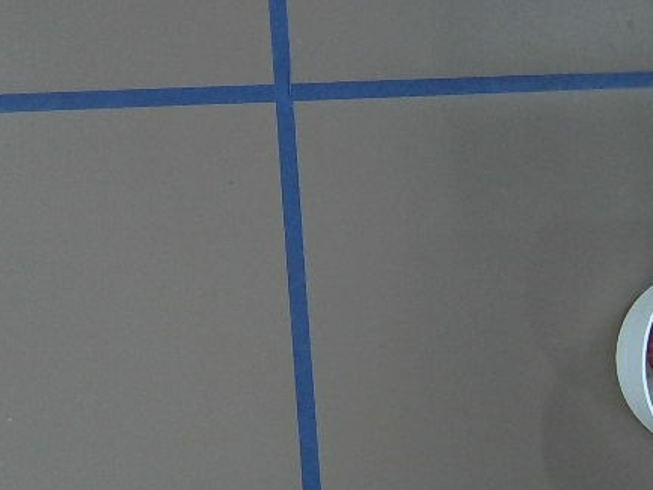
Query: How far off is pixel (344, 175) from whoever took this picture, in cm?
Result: 39.5 centimeters
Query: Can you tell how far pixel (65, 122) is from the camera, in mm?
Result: 376 millimeters
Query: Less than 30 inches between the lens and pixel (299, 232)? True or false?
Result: True
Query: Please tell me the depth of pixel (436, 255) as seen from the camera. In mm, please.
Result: 397 millimeters
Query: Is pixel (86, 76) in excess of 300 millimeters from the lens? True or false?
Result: True
